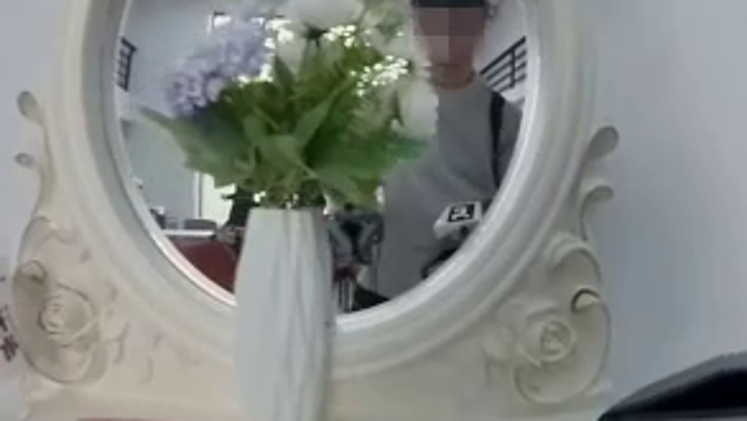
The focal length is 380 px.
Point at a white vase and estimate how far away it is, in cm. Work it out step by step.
Location: (286, 312)
Edge pixels: (235, 336), (330, 336)
Size in the image = 330 - 235 = 95 px
Physical size ≈ 7.1 cm
Distance from the camera = focal length * physical size / size in the image = 380 * 7.1 / 95 = 28.4 cm
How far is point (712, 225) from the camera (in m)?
0.436
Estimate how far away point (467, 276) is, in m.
0.358
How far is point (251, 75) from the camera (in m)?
0.222
